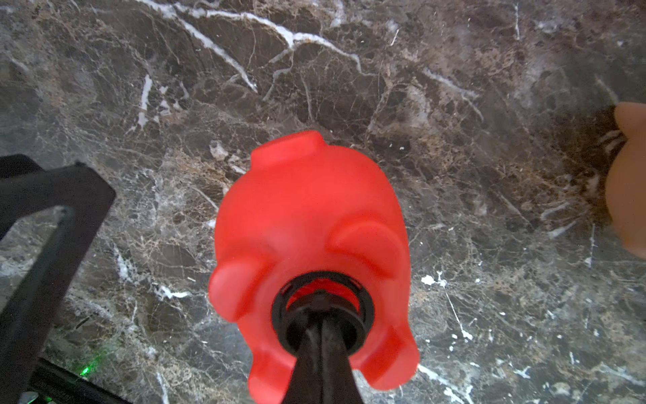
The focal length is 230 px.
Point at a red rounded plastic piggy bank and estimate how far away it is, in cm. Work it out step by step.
Pixel: (310, 213)
Edge pixels: (210, 278), (408, 252)
Size in pixels = sqrt((408 - 210)^2 + (278 - 252)^2) = 200 px
Physical size: about 7.8 cm
Distance = focal length * physical size / size in pixels = 230 * 7.8 / 200 = 9.0 cm
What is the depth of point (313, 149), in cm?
10.8
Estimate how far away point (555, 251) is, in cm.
18.5
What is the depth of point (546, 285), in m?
0.188
